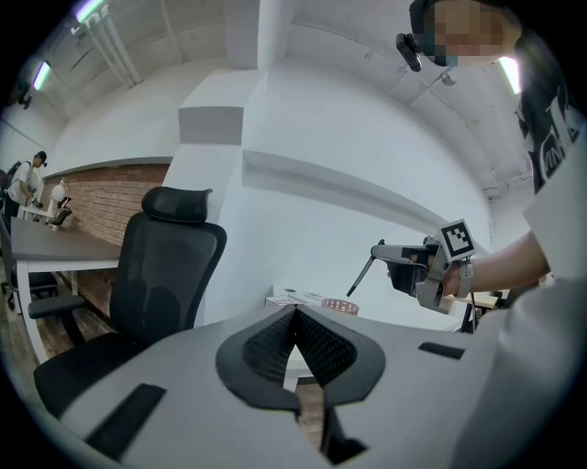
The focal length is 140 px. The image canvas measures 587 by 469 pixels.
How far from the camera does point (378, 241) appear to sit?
0.95 m

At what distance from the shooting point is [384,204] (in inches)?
39.68

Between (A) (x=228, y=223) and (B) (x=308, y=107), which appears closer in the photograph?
(A) (x=228, y=223)

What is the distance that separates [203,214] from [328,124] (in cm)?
100.1

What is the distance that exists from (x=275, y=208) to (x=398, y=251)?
728 mm

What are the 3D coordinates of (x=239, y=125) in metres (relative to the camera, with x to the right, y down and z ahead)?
(-0.287, -0.574, 0.592)

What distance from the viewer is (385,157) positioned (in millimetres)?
885

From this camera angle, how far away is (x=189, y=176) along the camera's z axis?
59.6cm

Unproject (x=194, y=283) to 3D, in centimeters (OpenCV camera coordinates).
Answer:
(-34.8, 17.3, 40.9)

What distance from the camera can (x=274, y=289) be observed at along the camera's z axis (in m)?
0.72

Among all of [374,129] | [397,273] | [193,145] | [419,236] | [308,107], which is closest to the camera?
[397,273]

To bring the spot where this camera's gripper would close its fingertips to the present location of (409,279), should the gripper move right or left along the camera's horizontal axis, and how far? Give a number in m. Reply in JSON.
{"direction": "right", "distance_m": 0.235}

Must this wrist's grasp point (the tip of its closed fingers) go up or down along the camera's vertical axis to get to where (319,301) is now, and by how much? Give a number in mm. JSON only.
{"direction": "down", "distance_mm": 206}

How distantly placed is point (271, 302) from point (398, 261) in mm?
381

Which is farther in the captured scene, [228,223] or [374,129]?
[374,129]

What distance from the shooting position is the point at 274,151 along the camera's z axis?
0.72m

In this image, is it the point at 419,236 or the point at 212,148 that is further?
the point at 419,236

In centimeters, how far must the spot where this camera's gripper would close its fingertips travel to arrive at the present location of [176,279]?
52.3

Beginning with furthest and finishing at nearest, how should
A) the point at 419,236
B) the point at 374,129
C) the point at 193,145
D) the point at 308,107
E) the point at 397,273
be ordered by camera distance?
the point at 419,236 → the point at 374,129 → the point at 308,107 → the point at 193,145 → the point at 397,273

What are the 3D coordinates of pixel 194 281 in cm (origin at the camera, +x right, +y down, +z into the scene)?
(-34.8, 16.7, 41.1)

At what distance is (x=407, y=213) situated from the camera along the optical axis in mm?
1052

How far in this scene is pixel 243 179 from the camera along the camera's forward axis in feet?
2.70

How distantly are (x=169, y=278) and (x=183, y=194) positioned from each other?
0.35 meters

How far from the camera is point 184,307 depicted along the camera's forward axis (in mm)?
372

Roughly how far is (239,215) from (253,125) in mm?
574

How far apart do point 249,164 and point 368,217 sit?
918mm

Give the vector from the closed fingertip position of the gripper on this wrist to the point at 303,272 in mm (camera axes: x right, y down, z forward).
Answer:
(46, 181, 717)
